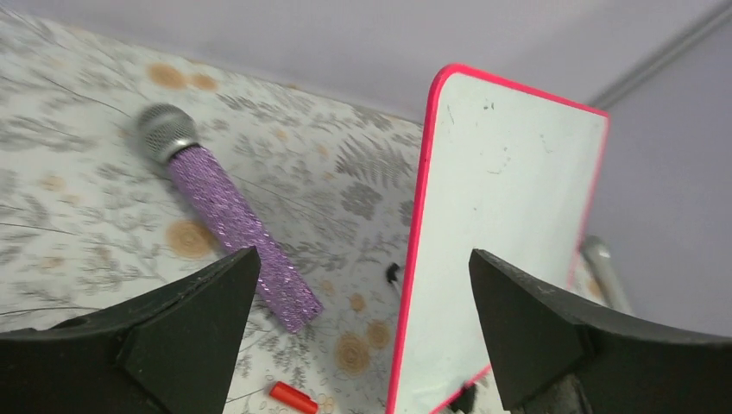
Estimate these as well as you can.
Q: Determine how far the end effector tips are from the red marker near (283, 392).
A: 7.8 inches
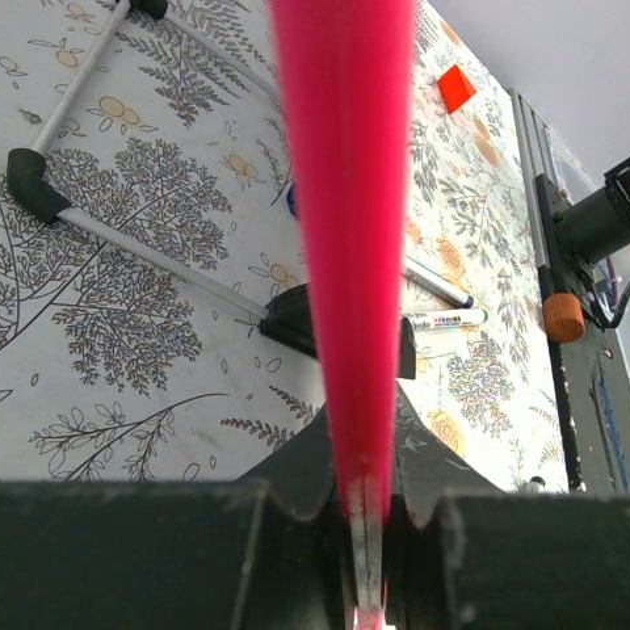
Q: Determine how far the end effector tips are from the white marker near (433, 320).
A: 7.1 inches
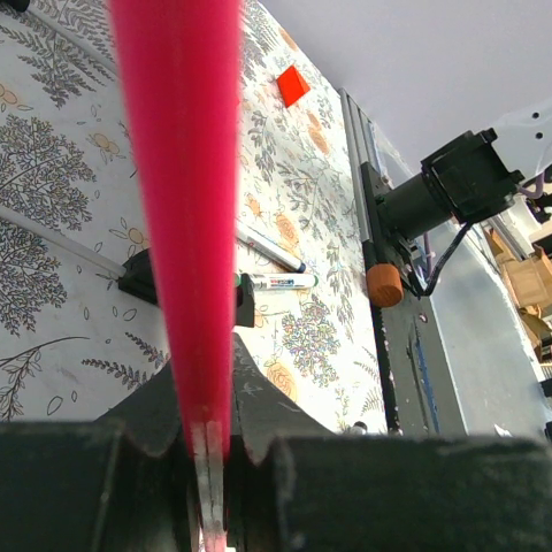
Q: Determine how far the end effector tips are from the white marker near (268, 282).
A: 7.0 inches
